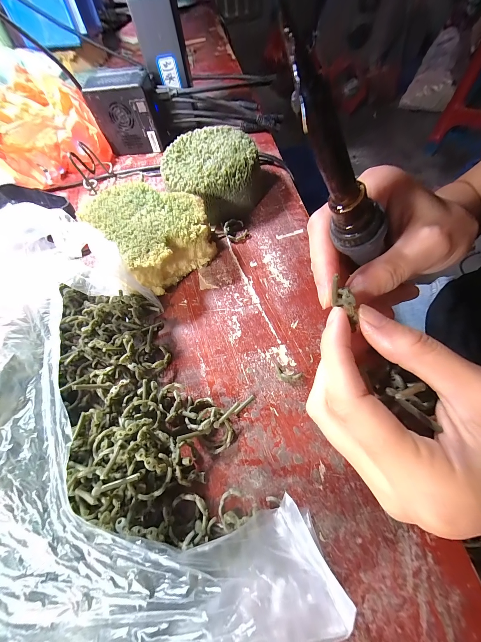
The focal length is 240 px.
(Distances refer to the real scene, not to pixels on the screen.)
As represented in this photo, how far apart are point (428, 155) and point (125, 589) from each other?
2.200 metres

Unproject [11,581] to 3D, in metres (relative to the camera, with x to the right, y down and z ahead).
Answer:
(-0.094, 0.107, 0.098)

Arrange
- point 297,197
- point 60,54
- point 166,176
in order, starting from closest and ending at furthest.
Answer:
point 166,176 < point 297,197 < point 60,54

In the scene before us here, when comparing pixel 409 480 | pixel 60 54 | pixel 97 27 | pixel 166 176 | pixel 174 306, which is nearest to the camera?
pixel 409 480

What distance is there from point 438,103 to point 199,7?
175.8 cm

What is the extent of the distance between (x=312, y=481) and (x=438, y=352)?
0.353 ft

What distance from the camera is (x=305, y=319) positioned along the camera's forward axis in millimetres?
200

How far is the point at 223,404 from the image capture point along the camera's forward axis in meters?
0.174

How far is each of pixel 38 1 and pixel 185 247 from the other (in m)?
0.572

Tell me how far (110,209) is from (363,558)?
11.94 inches

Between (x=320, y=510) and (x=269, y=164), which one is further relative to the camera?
(x=269, y=164)

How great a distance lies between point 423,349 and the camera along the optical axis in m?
0.095

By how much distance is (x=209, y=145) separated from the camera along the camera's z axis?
252mm

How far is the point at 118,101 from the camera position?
0.289m

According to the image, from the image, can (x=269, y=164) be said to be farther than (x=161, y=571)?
Yes

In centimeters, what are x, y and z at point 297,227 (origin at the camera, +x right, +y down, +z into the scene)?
(6.0, -9.8, 25.0)

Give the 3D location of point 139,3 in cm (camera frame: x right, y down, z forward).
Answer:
(-11.1, -34.7, 26.2)

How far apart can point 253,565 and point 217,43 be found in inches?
32.43

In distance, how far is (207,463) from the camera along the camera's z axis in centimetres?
15.8

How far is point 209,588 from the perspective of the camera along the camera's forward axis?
0.092 meters

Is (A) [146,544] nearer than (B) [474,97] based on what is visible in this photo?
Yes

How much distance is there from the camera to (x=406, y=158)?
60.26 inches

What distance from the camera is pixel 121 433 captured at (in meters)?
0.139
